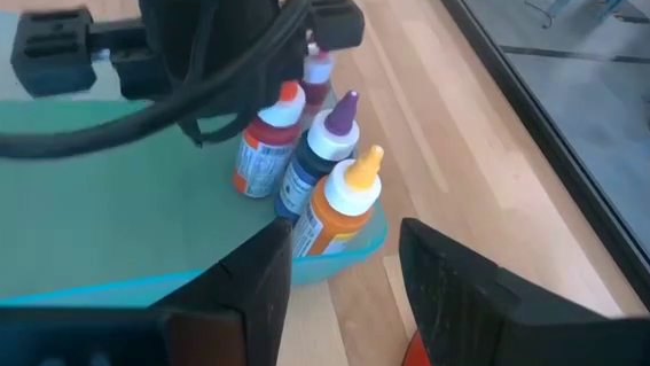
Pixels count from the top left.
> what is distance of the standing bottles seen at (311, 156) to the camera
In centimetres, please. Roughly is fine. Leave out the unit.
22
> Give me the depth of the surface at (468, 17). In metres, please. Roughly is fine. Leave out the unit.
0.52
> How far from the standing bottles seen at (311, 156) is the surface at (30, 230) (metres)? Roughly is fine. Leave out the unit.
0.18
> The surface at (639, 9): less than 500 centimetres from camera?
yep
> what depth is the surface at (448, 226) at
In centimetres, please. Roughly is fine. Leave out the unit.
32
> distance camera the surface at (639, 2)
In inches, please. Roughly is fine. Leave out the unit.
101
